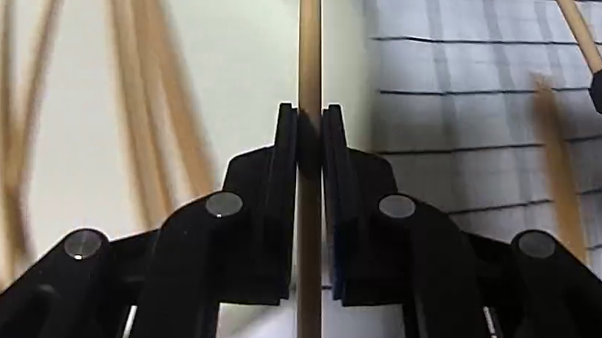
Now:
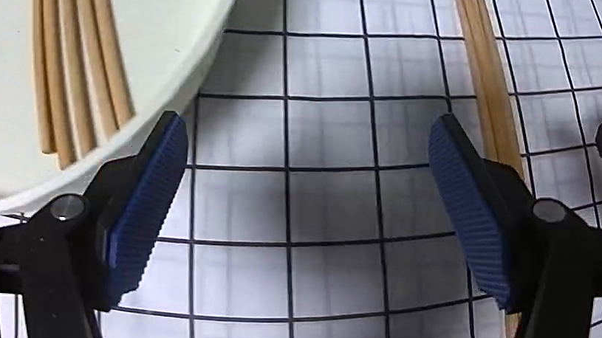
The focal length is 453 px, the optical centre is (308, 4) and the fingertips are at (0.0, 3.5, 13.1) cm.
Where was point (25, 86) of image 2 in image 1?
[120, 205]
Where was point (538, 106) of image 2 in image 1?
out of view
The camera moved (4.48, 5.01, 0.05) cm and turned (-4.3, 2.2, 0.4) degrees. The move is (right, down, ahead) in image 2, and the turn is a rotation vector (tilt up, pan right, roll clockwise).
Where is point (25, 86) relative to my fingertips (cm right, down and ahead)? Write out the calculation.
Match in image 1: (120, 205)
Lens distortion: too large to triangulate
Estimated depth ~ 20.0 cm
Right of the camera ~ -14.8 cm
Down from the camera ~ 4.3 cm
Offset = (right, down, depth) - fingertips = (-14.8, 4.3, 20.0) - (0.0, 3.5, 13.1) = (-14.8, 0.8, 6.9) cm
Between the fingers? no
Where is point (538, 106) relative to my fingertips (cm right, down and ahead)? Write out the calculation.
Match in image 1: out of view, so can't triangulate
Estimated depth ~ 25.4 cm
Right of the camera ~ 14.5 cm
Down from the camera ~ 6.4 cm
Offset = (right, down, depth) - fingertips = (14.5, 6.4, 25.4) - (0.0, 3.5, 13.1) = (14.5, 2.9, 12.3) cm
Between the fingers? no
